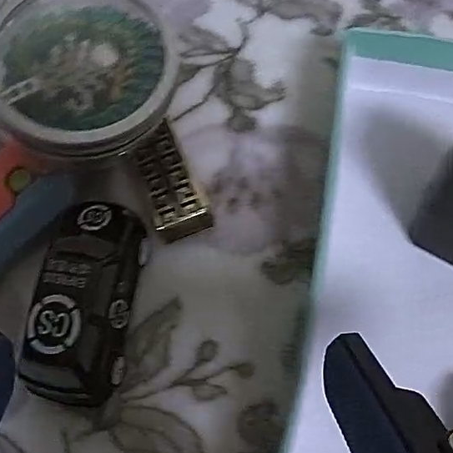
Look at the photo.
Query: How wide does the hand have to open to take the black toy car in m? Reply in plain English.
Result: Maybe 0.032 metres.
